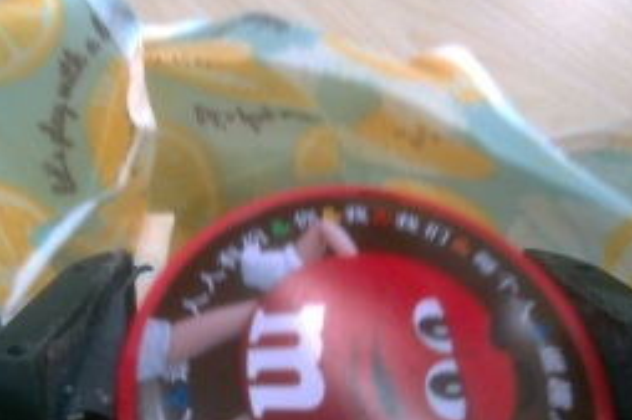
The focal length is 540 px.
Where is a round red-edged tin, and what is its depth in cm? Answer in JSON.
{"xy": [367, 396], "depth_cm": 5.9}
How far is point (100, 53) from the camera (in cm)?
11.4
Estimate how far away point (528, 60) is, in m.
0.225
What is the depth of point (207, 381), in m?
0.061
